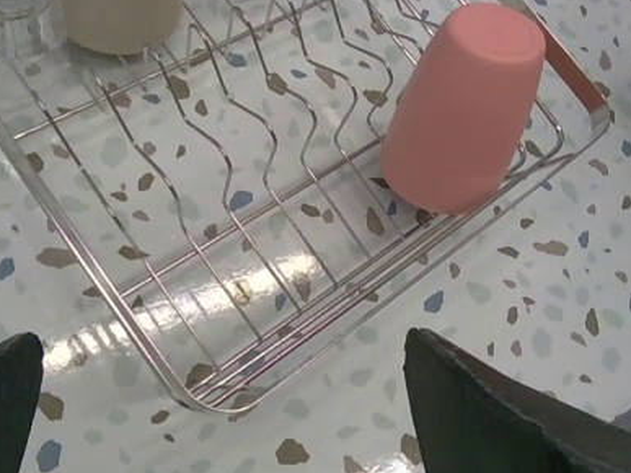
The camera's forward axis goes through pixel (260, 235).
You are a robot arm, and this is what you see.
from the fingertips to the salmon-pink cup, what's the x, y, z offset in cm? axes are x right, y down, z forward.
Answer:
(11.5, -8.7, 18.8)
